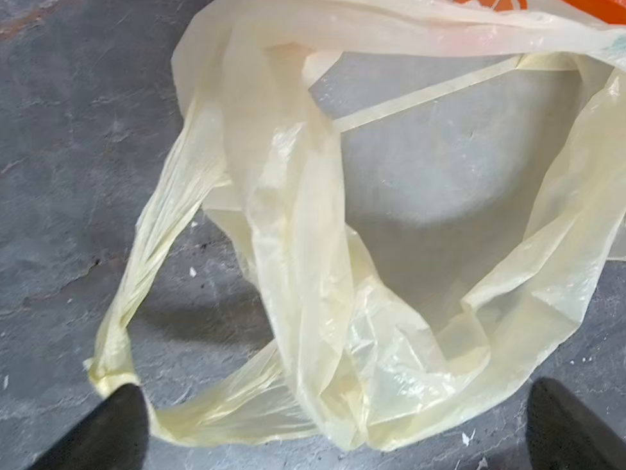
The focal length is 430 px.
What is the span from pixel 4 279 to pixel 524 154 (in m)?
0.330

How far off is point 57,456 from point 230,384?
16.3 cm

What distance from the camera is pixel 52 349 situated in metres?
0.225

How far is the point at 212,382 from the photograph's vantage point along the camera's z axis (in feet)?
0.833

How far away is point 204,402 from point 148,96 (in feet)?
0.489

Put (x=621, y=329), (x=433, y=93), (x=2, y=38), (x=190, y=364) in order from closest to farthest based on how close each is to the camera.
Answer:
(x=2, y=38) < (x=190, y=364) < (x=433, y=93) < (x=621, y=329)

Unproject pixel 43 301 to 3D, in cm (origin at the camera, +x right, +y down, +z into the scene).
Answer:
(-12.8, 2.8, 22.1)

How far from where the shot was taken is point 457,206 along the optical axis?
0.982ft

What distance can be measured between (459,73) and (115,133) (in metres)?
0.222

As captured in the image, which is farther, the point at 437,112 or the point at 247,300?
the point at 437,112

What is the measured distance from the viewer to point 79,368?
0.755 ft

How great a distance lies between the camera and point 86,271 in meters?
0.225

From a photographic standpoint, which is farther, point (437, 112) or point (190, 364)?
point (437, 112)

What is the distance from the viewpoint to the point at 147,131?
0.740 ft

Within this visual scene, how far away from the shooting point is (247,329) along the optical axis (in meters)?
0.257

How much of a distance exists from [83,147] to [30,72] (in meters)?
0.040

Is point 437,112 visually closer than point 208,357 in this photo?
No

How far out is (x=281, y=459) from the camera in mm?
273

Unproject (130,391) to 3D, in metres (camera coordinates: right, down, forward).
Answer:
(-0.036, 0.028, 0.095)

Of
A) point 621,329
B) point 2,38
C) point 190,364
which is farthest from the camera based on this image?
point 621,329

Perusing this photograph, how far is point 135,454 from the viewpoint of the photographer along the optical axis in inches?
3.69

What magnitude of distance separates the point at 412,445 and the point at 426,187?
6.33 inches

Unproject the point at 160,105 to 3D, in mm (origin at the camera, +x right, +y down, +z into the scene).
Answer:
(-80, -65, 226)
